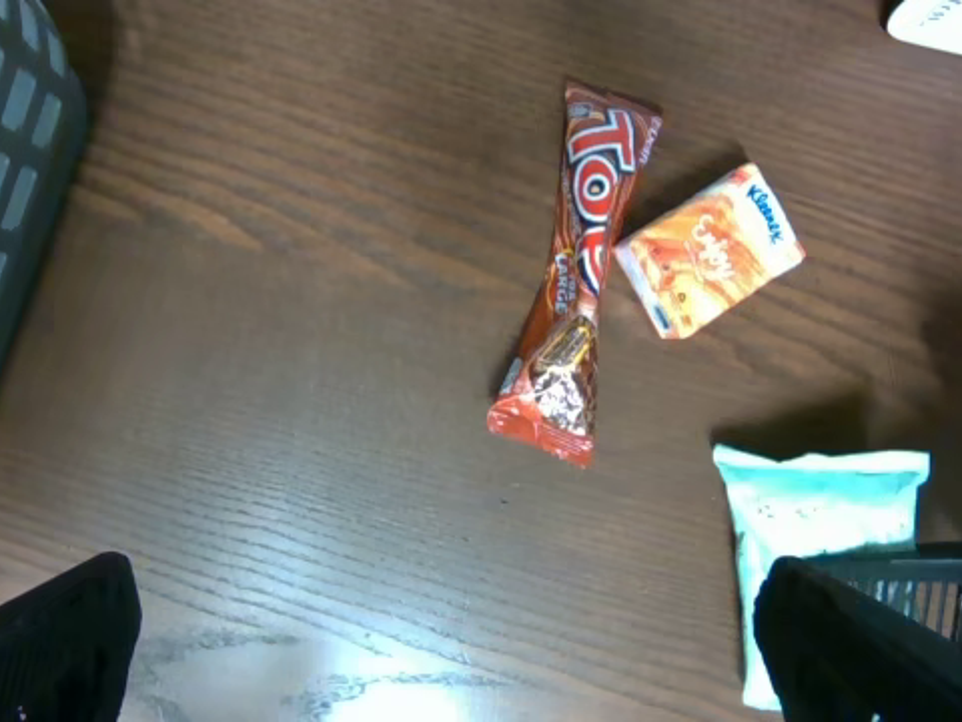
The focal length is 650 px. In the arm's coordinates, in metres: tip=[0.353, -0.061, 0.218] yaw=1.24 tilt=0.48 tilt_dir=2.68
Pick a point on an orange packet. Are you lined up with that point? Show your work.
Orange packet: pixel (700, 259)
Where the gripper would land: (409, 437)
Gap right in the picture ≈ 0.131 m
Gap up in the picture ≈ 0.086 m
Picture right, in the arm's axes = (cos(yaw), sin(yaw)) = (cos(1.24), sin(1.24)) = (0.325, 0.946)
Picture up, in the arm's axes = (-sin(yaw), cos(yaw)) = (-0.946, 0.325)
Move = gap right × picture right + gap up × picture up = 0.131 × (0.325, 0.946) + 0.086 × (-0.946, 0.325) = (-0.039, 0.152) m
New position = tip + move = (0.353, -0.061) + (-0.039, 0.152) = (0.314, 0.091) m
Distance to move = √((-0.039)² + 0.152²) = 0.157 m
Lined up (within 0.02 m)? 0.157 ≥ 0.02, so no
